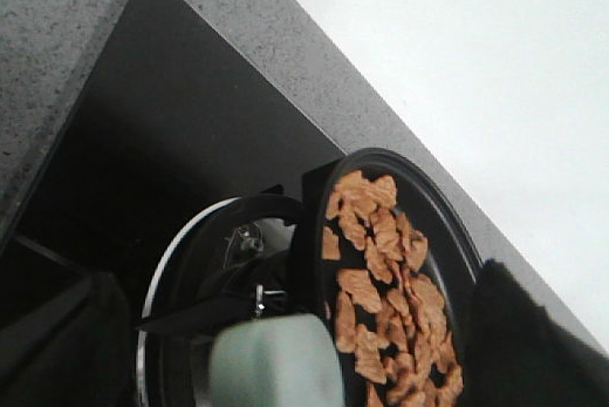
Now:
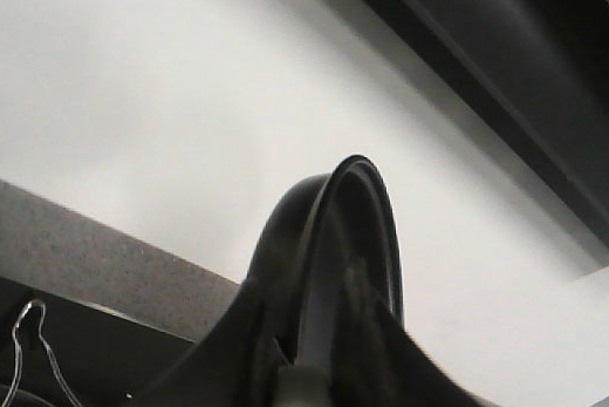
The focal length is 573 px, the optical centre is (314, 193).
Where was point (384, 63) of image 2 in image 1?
out of view
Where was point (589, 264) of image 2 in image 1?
out of view
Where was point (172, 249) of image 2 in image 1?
[421, 134]
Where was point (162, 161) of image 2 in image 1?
[467, 41]
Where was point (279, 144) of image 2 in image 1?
[601, 60]
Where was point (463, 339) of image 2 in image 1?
out of view
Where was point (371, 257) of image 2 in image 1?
out of view
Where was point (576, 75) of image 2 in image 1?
out of view
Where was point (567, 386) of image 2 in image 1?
out of view
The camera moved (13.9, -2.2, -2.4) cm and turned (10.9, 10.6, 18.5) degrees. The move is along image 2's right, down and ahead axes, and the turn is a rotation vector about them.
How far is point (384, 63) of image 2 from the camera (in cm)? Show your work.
Same point in image 1: out of view, so can't triangulate
Depth: about 48.6 cm
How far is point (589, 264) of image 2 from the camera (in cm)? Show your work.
Same point in image 1: out of view, so can't triangulate
Depth: about 76.9 cm
